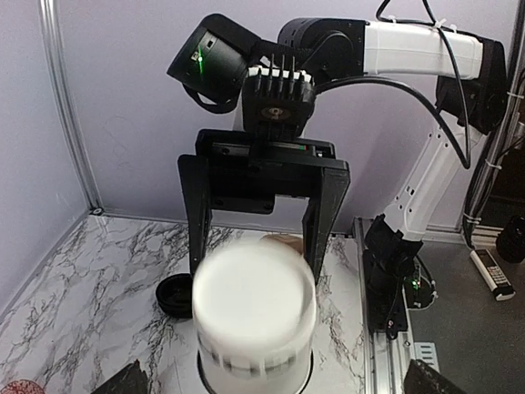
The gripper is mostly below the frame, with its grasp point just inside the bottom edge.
1. Is the white cup at (253,295) leftward or rightward of the gripper?
Looks like left.
2. Would the hand remain short of the white cup at (253,295) following a 3 cm forward move along its axis? True or false?
true
